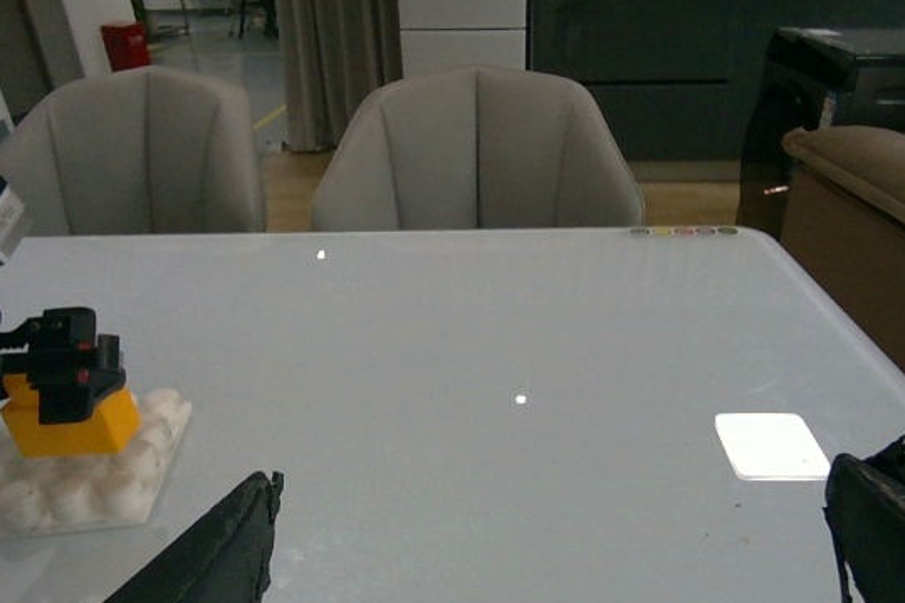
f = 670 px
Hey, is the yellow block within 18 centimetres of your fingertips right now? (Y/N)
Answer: N
